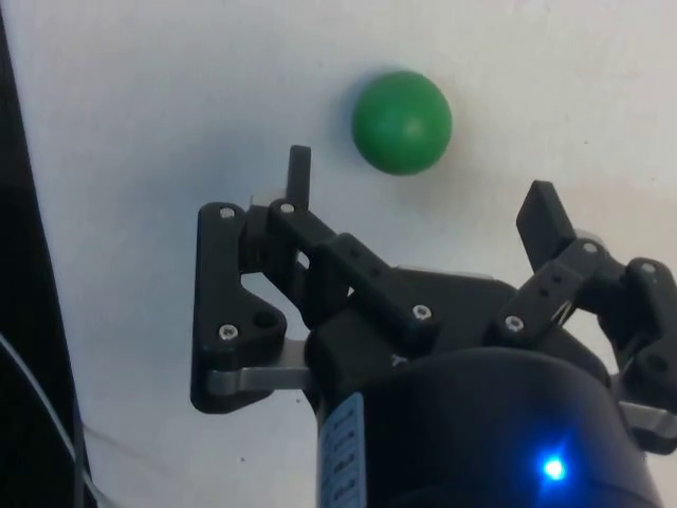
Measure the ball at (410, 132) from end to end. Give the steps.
Actual span ≈ 4.4 cm
Endpoints: (365, 87), (438, 160)
Span in the image = √((438 − 365)² + (160 − 87)²) = 103 px
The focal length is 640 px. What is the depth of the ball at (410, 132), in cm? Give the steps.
Distance from the camera = focal length × actual span / span in the image = 640 × 4.4 / 103 = 27.3 cm
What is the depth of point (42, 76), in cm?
30.1
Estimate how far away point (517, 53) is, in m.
0.277
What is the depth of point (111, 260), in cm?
37.1
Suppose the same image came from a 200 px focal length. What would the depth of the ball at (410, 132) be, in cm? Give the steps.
Distance from the camera = focal length × actual span / span in the image = 200 × 4.4 / 103 = 8.5 cm
